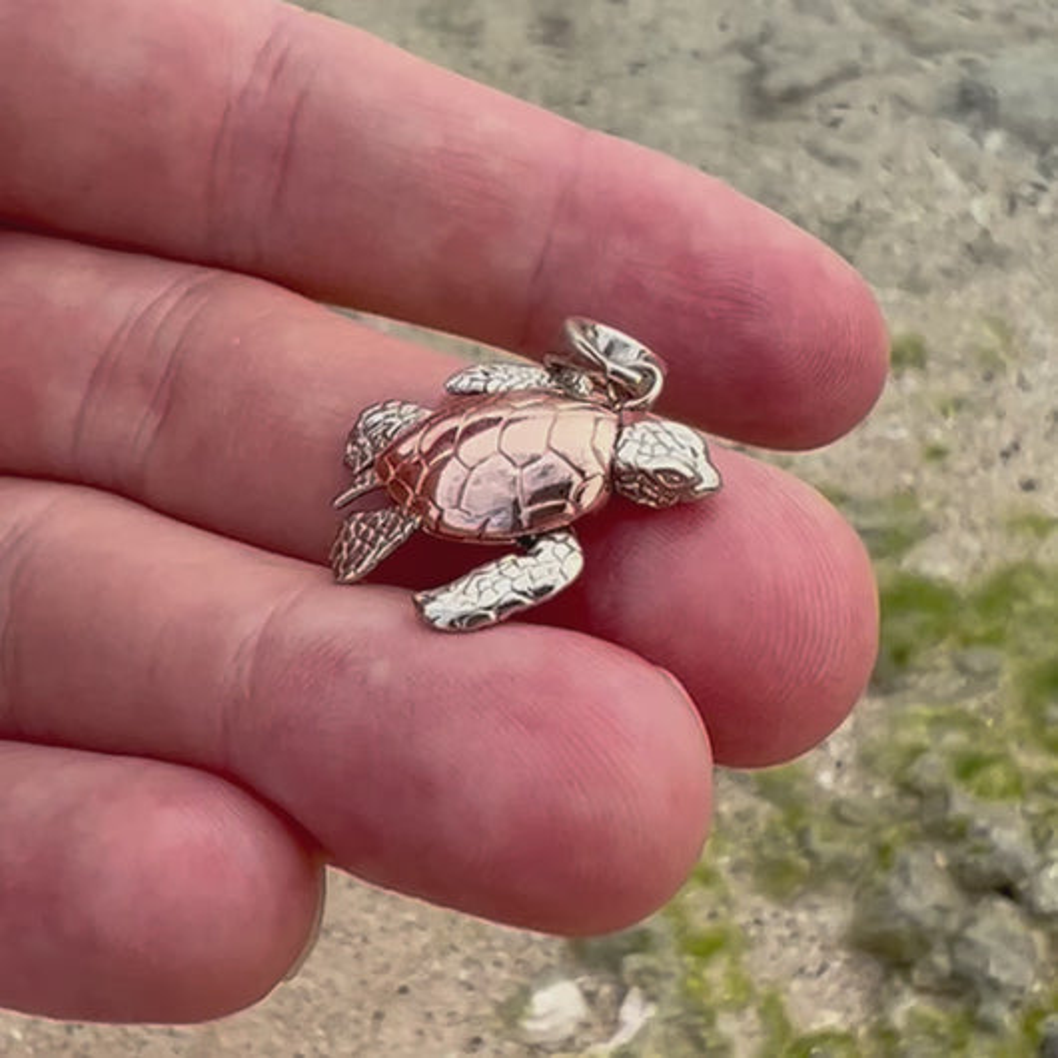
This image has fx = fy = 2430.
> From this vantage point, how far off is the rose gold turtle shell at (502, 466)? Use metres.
~0.187 m
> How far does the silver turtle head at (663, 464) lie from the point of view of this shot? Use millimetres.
~183 mm
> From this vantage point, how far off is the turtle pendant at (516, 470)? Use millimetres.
~187 mm
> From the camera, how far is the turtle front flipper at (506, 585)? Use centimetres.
~17.6 cm
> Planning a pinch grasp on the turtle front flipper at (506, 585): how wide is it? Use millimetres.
~4 mm
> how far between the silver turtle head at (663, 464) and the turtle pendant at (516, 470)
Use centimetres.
~1.2 cm
